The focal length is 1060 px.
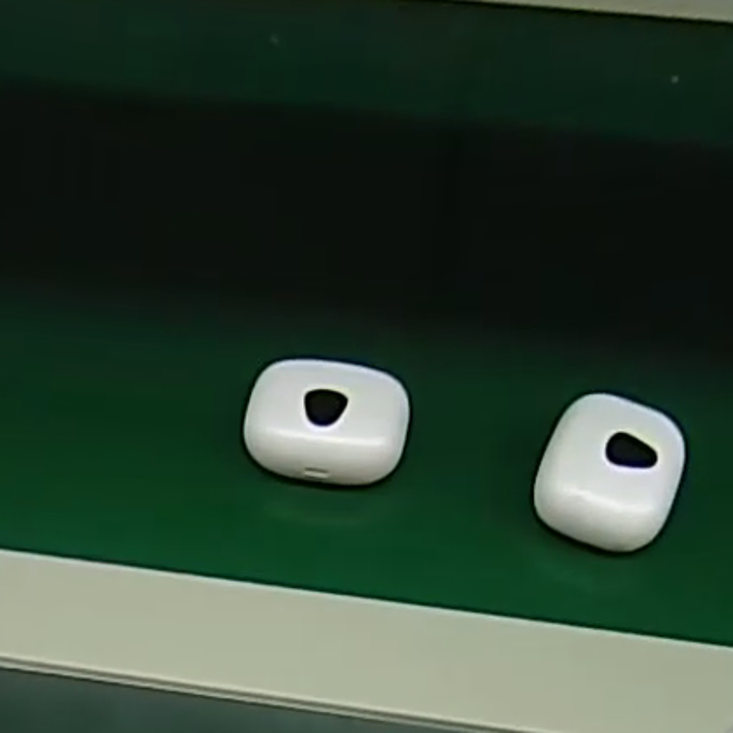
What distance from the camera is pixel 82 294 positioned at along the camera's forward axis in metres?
0.695

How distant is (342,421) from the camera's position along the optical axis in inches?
15.12

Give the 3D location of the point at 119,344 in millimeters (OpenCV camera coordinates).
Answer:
(-164, -14, 701)

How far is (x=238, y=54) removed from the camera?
28.62 inches

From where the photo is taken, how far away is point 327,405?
1.267ft

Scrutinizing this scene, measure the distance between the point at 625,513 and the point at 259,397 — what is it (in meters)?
0.138

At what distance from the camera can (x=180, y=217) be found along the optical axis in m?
0.724

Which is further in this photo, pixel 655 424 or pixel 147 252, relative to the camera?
pixel 147 252

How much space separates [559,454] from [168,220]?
1.354ft

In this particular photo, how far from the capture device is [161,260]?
28.33 inches

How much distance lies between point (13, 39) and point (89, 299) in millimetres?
169

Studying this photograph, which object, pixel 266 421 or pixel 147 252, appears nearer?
pixel 266 421

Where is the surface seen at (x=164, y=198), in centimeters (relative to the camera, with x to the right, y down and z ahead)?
(-13.6, -11.3, 71.5)

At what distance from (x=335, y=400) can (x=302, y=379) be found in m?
0.015

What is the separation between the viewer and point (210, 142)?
0.727m

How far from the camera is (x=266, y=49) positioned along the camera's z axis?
74.5 centimetres

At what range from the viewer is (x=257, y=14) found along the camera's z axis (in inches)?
28.72

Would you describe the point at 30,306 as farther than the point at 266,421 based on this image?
Yes

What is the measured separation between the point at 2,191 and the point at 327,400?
0.388 metres

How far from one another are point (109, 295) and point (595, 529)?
42.7 cm

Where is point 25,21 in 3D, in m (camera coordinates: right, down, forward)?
(-0.215, -0.217, 0.673)
